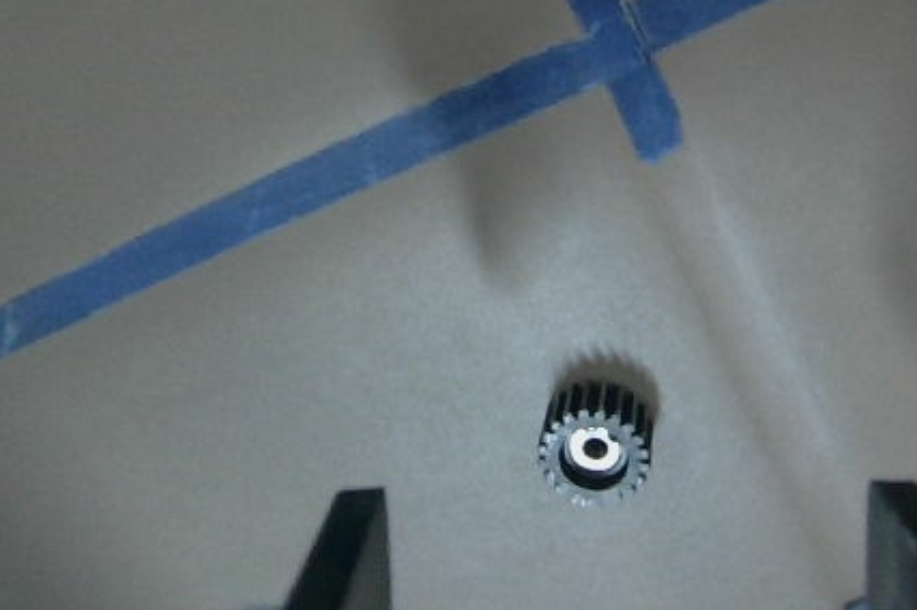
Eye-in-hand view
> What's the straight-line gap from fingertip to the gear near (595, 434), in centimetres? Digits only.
3.4
